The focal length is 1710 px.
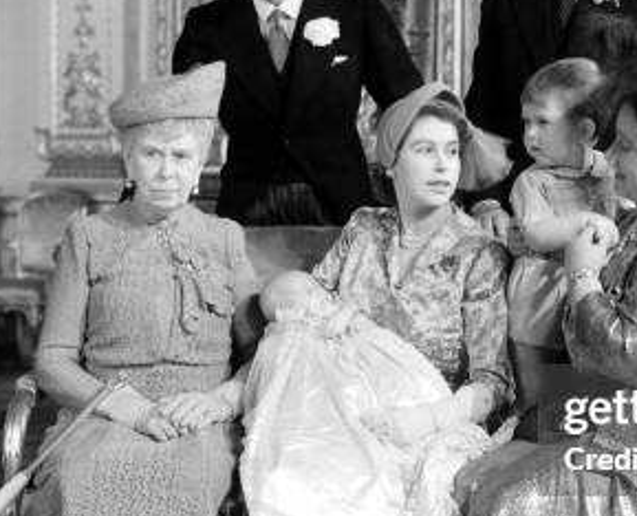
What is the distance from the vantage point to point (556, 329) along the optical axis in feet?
11.6

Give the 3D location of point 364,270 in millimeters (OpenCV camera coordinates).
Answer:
(99, 26, 3637)

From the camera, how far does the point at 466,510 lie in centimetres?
323

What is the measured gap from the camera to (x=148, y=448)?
3.35 metres

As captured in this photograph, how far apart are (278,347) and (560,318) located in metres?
0.60

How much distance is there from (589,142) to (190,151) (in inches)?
33.0

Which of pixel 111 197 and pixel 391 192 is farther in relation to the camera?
pixel 111 197

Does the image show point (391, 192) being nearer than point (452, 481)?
No

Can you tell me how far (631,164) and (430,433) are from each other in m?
0.66

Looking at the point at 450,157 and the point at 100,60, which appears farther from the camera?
the point at 100,60

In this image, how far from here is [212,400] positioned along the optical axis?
11.4 ft

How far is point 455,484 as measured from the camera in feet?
10.7

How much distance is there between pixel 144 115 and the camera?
11.4ft

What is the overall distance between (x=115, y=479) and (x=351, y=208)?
1263 millimetres

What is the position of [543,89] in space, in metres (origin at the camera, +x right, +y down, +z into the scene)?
(0.48, -0.36, 3.60)

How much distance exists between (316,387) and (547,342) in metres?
0.52

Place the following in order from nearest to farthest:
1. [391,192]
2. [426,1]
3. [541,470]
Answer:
[541,470] < [391,192] < [426,1]

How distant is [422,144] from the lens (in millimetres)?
3508

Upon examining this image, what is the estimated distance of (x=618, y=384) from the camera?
3.28 m

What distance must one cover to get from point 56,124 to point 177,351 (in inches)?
268

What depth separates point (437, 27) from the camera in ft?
30.8

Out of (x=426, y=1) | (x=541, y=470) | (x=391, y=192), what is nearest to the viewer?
(x=541, y=470)

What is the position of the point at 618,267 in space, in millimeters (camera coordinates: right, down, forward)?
(593, 20, 3362)
